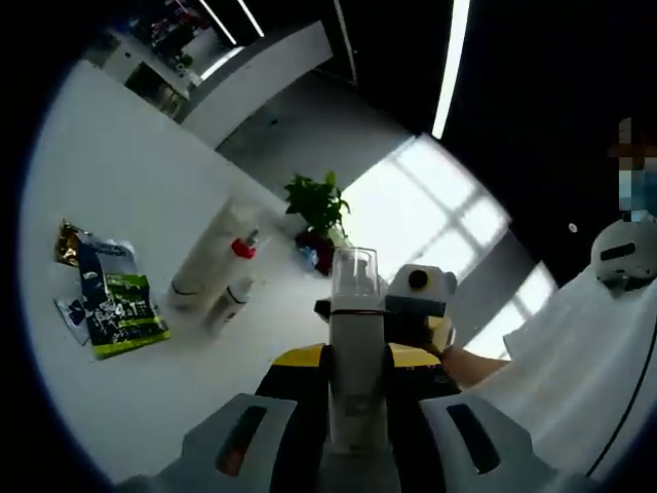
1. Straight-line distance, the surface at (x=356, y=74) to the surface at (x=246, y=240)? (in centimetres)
~340.3 cm
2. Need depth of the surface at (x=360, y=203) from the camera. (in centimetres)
~247.4 cm
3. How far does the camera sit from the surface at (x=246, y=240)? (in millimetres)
~262 mm
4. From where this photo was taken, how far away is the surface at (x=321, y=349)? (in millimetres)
~99 mm
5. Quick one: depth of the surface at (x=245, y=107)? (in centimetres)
~208.2 cm
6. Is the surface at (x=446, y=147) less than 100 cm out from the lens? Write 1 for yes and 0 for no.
0
